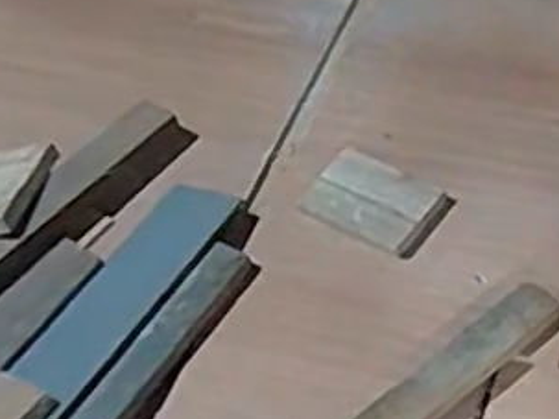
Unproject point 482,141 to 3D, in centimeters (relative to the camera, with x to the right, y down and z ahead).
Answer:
(18.8, -6.3, 100.1)

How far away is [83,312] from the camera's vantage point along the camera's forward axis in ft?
3.10

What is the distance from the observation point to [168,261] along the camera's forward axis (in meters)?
0.94

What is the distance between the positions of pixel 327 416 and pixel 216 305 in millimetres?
143

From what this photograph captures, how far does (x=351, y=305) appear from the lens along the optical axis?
0.90 m

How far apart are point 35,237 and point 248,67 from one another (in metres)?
0.29

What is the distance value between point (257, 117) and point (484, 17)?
259 mm

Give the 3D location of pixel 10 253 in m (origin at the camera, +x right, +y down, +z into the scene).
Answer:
(-0.228, 0.038, 0.962)

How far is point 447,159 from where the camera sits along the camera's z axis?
997 millimetres

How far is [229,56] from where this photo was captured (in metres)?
1.15

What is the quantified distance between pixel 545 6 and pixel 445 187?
0.850 feet

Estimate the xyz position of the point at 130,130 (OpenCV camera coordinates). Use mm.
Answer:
(-138, -75, 1045)

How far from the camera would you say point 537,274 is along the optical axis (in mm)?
893

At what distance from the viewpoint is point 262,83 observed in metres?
1.10

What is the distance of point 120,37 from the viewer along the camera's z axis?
122.0 centimetres

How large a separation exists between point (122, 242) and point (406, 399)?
31.4cm

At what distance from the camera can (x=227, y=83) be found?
1.11m
